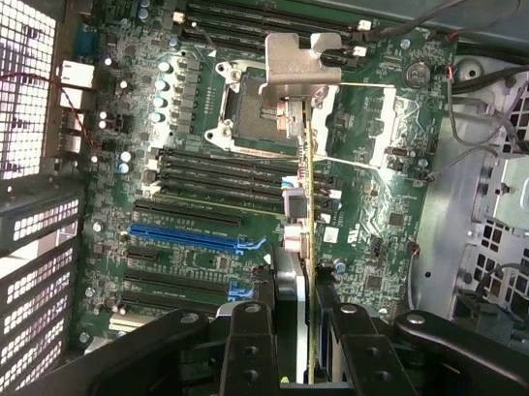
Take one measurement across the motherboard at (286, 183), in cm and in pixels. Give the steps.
True size ≈ 29.2 cm
Edge pixels: (80, 152), (423, 204)
Size in pixels = √((423 - 80)² + (204 - 152)²) = 347 px
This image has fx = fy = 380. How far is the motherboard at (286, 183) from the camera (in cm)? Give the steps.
Distance from the camera = focal length × true size / size in pixels = 380 × 29.2 / 347 = 32.0 cm
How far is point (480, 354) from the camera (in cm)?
8.6
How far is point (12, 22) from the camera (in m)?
0.23
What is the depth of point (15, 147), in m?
0.25
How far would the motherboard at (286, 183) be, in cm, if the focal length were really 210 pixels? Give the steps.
Distance from the camera = focal length × true size / size in pixels = 210 × 29.2 / 347 = 17.7 cm
